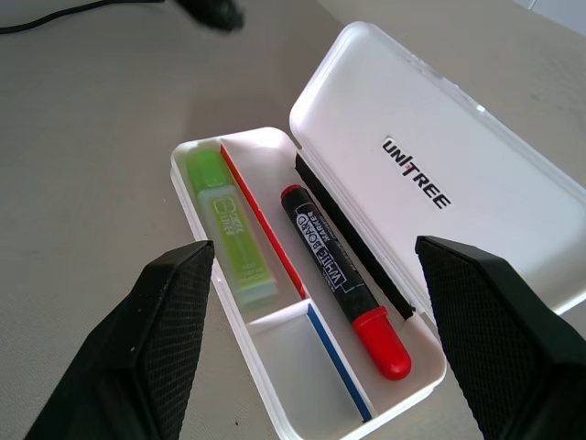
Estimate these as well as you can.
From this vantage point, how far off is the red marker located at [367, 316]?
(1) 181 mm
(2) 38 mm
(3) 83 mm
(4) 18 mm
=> (1)
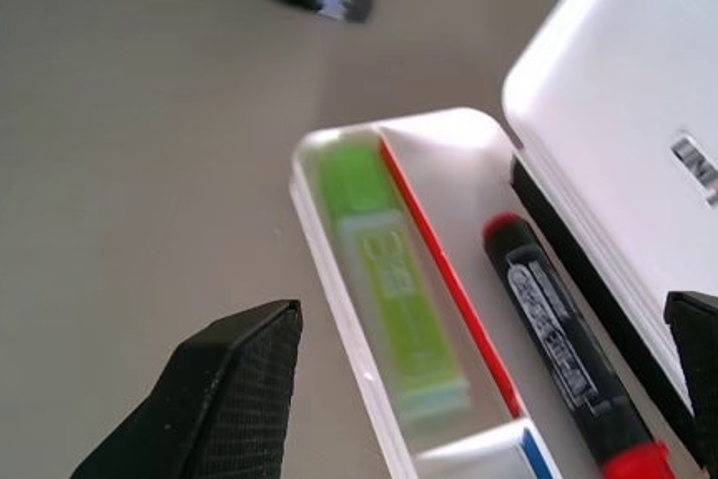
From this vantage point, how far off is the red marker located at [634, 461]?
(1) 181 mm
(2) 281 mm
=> (1)
